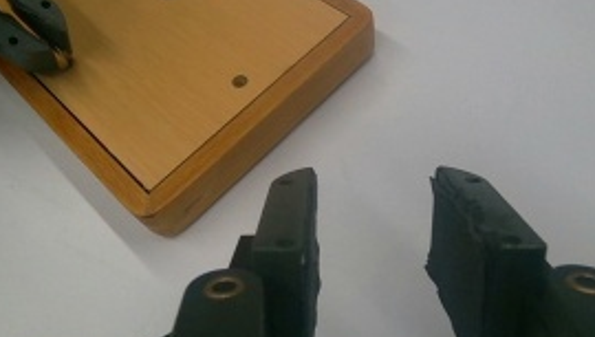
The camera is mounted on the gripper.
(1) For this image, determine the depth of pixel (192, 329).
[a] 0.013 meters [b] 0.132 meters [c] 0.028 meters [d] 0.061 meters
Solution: [d]
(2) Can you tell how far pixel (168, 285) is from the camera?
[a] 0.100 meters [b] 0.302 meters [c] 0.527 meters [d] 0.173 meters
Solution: [d]
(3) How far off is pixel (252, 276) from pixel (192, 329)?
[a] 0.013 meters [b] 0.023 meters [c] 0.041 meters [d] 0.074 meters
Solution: [a]
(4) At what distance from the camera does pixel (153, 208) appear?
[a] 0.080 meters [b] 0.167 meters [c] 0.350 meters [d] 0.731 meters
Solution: [b]
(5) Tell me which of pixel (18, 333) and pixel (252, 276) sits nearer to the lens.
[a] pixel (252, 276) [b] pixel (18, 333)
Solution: [a]
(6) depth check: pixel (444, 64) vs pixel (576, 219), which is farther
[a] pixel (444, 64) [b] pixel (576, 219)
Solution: [a]
